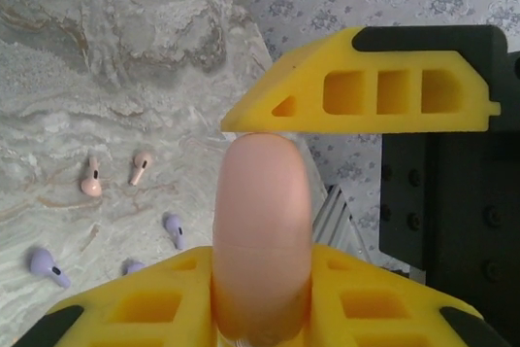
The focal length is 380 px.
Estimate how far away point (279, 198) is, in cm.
6.9
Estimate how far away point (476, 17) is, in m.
0.617
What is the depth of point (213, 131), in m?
0.477
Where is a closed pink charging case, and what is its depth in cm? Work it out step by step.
Location: (261, 223)
Opposite edges: (212, 241), (311, 241)
Apparent size = 311 − 212 = 99 px
Physical size ≈ 1.9 cm
Depth = focal length × physical size / apparent size = 380 × 1.9 / 99 = 7.3 cm
